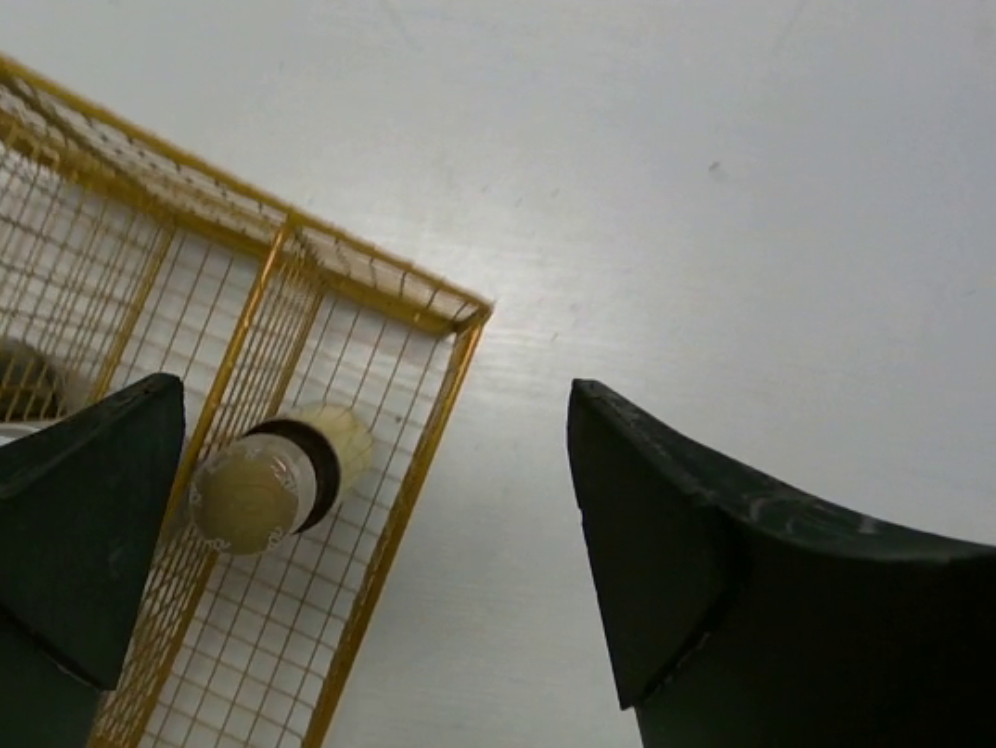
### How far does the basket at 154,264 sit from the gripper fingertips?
around 25.9 centimetres

